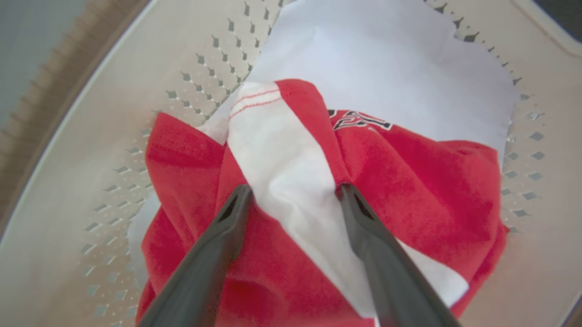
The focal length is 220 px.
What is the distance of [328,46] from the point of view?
0.165 m

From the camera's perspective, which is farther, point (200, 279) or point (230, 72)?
point (230, 72)

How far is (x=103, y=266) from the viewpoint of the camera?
0.136 m

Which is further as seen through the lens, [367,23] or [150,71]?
[367,23]

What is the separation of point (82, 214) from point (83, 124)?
56mm

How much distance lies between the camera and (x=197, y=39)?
123mm

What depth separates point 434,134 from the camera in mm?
168

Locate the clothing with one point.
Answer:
(409, 181)

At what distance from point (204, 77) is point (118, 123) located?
61mm

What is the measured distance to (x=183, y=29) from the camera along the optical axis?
0.111 metres

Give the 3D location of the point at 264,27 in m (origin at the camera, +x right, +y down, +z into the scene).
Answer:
(-0.019, -0.106, 0.158)

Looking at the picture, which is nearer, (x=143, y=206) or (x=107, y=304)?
(x=107, y=304)

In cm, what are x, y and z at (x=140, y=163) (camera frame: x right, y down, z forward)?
(-9.8, -0.6, 14.2)

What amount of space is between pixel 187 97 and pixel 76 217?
0.310 ft

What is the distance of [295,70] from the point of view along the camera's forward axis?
173 millimetres

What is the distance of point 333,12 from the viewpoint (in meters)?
0.155

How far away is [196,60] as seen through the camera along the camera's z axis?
5.20 inches

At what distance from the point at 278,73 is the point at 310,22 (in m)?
0.043
